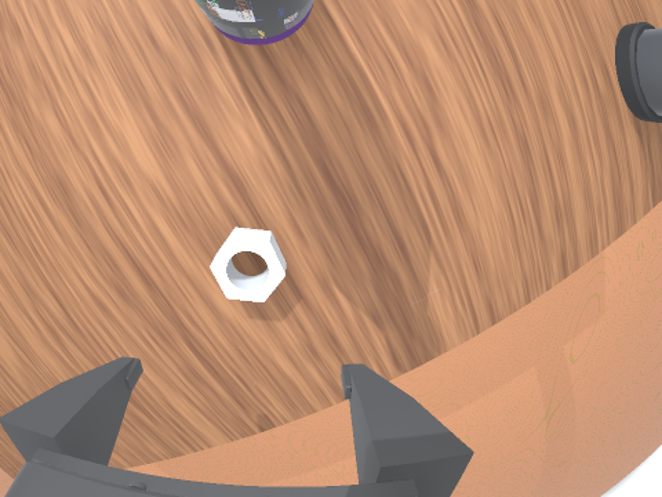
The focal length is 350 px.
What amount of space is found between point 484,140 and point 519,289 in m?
0.12

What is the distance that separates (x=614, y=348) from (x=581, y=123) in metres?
1.79

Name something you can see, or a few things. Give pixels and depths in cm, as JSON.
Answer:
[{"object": "nut", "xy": [242, 282], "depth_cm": 20.5}]

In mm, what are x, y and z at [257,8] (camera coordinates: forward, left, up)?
(111, 27, 94)

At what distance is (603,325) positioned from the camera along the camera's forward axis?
48.67 inches

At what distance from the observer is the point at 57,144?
16.9 centimetres

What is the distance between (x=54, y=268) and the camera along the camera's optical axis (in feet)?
0.65

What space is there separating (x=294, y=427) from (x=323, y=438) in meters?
0.14

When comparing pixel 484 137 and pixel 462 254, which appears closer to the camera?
pixel 484 137

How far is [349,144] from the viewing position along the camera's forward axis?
0.644 ft

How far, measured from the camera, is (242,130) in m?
0.19

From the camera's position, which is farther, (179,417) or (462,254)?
(179,417)

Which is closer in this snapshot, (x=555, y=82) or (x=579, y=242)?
(x=555, y=82)

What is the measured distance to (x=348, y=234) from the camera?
0.21 m

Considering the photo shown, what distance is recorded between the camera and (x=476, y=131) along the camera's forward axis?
20.2 cm

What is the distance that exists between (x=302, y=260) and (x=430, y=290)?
0.09 m

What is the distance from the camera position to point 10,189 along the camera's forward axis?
17.2 centimetres

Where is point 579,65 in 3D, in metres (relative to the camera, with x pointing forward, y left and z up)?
(0.192, -0.193, 0.137)
